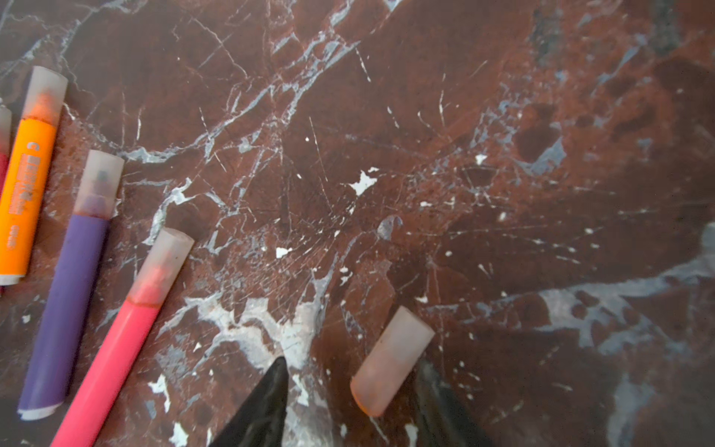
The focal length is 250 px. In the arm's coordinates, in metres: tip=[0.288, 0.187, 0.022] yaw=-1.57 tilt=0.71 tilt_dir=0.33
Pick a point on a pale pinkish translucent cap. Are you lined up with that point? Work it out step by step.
Pale pinkish translucent cap: at (406, 337)
Going straight down, the gripper lands at: (353, 358)
Gap right in the image ≈ 0.022 m
Gap up in the image ≈ 0.009 m
Image right, in the arm's axes = (cos(yaw), sin(yaw)) = (cos(-1.57), sin(-1.57)) = (0.001, -1.000)
Image up, in the arm's axes = (-sin(yaw), cos(yaw)) = (1.000, 0.001)
Move = gap right × image right + gap up × image up = 0.022 × (0.001, -1.000) + 0.009 × (1.000, 0.001) = (0.009, -0.022) m
New position = tip + move = (0.288, 0.187) + (0.009, -0.022) = (0.297, 0.165) m
Length of the move = √(0.009² + (-0.022)²) = 0.024 m
Lined up (within 0.02 m)? 0.024 ≥ 0.02, so no
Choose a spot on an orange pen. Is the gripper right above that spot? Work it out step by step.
Orange pen: at (53, 90)
Going straight down, the gripper lands at: (353, 358)
Gap right in the image ≈ -0.205 m
Gap up in the image ≈ 0.151 m
Image right, in the arm's axes = (cos(yaw), sin(yaw)) = (cos(-1.57), sin(-1.57)) = (0.001, -1.000)
Image up, in the arm's axes = (-sin(yaw), cos(yaw)) = (1.000, 0.001)
Move = gap right × image right + gap up × image up = -0.205 × (0.001, -1.000) + 0.151 × (1.000, 0.001) = (0.151, 0.205) m
New position = tip + move = (0.288, 0.187) + (0.151, 0.205) = (0.439, 0.392) m
Length of the move = √(0.151² + 0.205²) = 0.255 m
Lined up (within 0.02 m)? 0.255 ≥ 0.02, so no
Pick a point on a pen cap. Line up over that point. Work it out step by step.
Pen cap: at (102, 168)
Going straight down, the gripper lands at: (353, 358)
Gap right in the image ≈ -0.143 m
Gap up in the image ≈ 0.091 m
Image right, in the arm's axes = (cos(yaw), sin(yaw)) = (cos(-1.57), sin(-1.57)) = (0.001, -1.000)
Image up, in the arm's axes = (-sin(yaw), cos(yaw)) = (1.000, 0.001)
Move = gap right × image right + gap up × image up = -0.143 × (0.001, -1.000) + 0.091 × (1.000, 0.001) = (0.091, 0.143) m
New position = tip + move = (0.288, 0.187) + (0.091, 0.143) = (0.379, 0.330) m
Length of the move = √(0.091² + 0.143²) = 0.169 m
Already lined up (within 0.02 m)? 0.169 ≥ 0.02, so no
